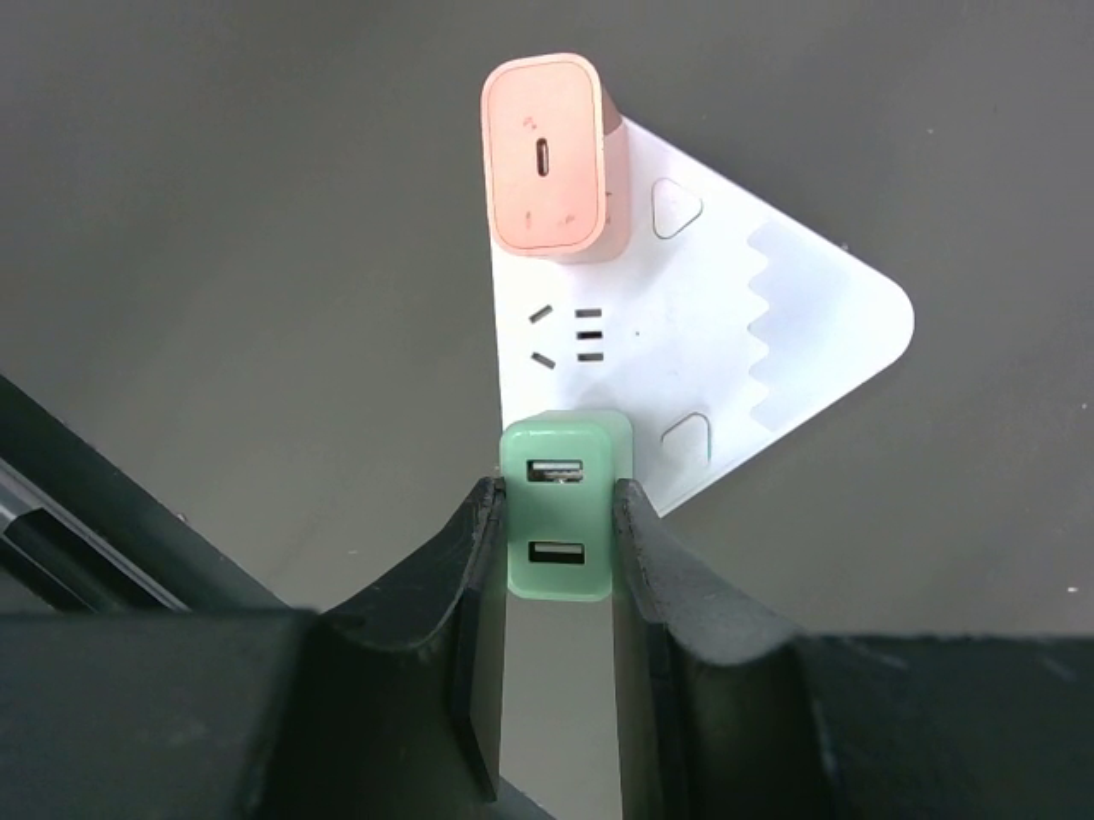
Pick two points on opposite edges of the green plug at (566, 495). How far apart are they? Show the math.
Actual size ≈ 4.1 cm
Endpoints: (566, 412), (566, 600)
Size in the image = 600 - 412 = 188 px
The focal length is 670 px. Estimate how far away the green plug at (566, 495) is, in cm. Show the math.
Depth = focal length × actual size / size in the image = 670 × 4.1 / 188 = 14.6 cm
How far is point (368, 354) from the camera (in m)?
0.228
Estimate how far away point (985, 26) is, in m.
0.208
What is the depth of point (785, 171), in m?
0.216
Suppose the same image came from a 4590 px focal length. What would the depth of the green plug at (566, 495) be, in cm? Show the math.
Depth = focal length × actual size / size in the image = 4590 × 4.1 / 188 = 100.1 cm
